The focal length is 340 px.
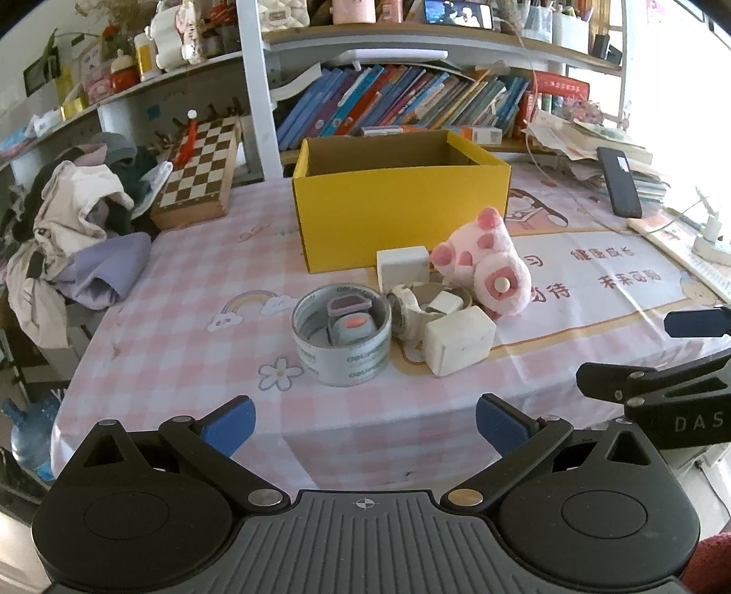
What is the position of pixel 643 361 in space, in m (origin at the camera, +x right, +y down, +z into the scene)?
(0.276, 0.046, 0.255)

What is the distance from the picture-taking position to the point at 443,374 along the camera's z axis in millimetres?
266

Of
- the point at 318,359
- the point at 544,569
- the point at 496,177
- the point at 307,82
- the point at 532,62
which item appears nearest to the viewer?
the point at 544,569

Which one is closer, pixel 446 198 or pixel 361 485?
pixel 361 485

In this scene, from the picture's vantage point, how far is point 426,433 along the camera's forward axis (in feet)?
0.816

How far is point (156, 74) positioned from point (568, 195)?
987mm

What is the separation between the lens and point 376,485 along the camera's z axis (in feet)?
0.907

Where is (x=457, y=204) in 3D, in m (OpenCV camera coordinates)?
(0.093, -0.114, 0.330)

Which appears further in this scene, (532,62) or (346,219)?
(532,62)

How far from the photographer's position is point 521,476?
0.208 ft

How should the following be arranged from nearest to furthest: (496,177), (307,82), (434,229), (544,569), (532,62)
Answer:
(544,569) → (496,177) → (434,229) → (307,82) → (532,62)

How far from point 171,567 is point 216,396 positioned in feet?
0.818

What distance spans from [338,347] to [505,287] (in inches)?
6.06

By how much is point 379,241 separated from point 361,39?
22.78 inches

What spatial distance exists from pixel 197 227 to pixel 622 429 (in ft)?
1.966

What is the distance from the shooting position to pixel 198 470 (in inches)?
2.60

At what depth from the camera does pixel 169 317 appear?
347 mm

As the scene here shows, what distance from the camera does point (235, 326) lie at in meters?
0.328

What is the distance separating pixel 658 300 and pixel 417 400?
1.145 feet

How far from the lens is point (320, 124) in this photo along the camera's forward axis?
0.637 meters

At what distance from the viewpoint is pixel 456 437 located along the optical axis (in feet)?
0.833

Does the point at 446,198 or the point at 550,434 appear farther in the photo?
the point at 446,198

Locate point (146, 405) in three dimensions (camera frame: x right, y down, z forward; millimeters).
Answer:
(-202, 83, 257)
